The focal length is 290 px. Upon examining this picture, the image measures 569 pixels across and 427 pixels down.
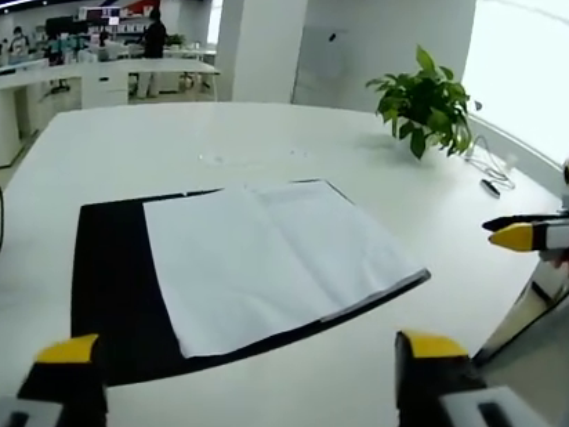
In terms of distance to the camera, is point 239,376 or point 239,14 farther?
point 239,14

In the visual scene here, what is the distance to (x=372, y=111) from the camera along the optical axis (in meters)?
2.908

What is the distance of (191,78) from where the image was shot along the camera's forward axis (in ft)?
14.461

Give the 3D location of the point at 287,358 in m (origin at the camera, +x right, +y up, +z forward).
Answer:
(0.007, -0.147, 0.270)

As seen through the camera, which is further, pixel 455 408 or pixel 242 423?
pixel 242 423

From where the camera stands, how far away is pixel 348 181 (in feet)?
2.163

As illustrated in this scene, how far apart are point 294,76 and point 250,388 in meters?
3.253

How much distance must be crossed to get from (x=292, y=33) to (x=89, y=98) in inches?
83.34

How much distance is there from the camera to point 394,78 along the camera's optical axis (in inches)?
36.63

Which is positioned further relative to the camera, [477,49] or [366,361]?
[477,49]

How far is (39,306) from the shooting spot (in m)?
0.232

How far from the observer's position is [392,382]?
259 mm

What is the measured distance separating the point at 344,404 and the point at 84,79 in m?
2.474

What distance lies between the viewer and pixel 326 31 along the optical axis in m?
3.081

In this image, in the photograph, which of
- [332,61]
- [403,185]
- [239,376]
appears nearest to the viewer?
[239,376]

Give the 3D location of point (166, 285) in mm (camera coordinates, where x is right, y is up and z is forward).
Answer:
(-137, -86, 315)

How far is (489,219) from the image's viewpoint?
2.161ft

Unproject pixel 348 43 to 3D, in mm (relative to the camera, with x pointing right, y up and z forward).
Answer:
(808, 1975, 2948)

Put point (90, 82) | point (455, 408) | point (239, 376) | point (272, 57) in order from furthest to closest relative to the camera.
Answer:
point (272, 57)
point (90, 82)
point (239, 376)
point (455, 408)

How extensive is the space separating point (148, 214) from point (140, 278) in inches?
5.36

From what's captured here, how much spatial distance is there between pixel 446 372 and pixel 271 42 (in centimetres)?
312.1

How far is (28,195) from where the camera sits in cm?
38.4

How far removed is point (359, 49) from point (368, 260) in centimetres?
318.2
